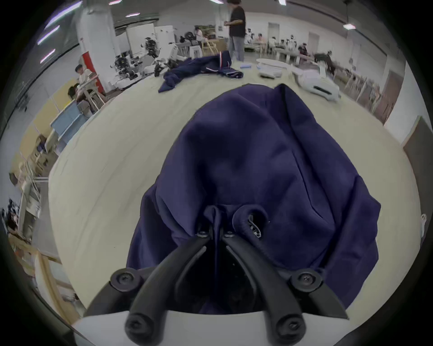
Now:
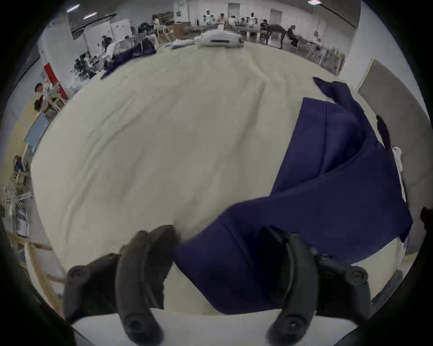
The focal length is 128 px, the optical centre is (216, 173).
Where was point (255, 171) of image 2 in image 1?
out of view
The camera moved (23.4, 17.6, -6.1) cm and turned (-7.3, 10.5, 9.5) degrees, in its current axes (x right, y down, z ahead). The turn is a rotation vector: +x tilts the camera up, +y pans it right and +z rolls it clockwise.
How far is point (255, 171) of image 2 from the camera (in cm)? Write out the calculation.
Same point in image 1: out of view, so can't triangulate
Depth ~ 14.7 cm
